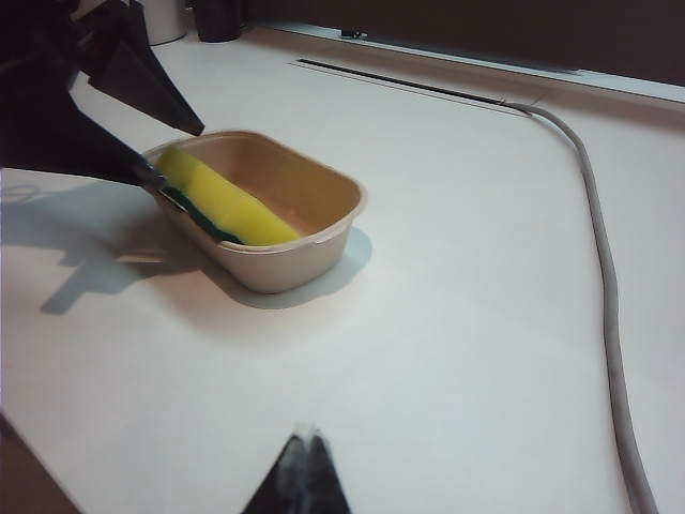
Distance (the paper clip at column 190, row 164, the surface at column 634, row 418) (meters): not in this picture
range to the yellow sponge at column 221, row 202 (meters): 0.329
